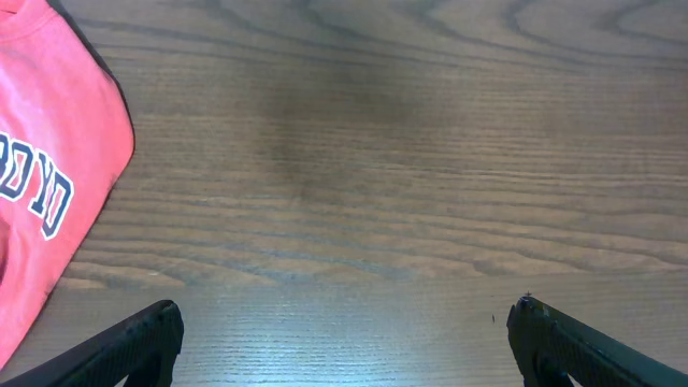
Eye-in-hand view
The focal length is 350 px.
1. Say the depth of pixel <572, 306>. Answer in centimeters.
30.6 cm
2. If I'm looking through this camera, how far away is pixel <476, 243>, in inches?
12.1 in
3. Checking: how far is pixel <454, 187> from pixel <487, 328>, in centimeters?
12.4 cm
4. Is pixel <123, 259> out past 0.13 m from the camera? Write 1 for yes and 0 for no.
1
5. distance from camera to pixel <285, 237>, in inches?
11.5 in
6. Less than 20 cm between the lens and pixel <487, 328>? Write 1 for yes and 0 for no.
0
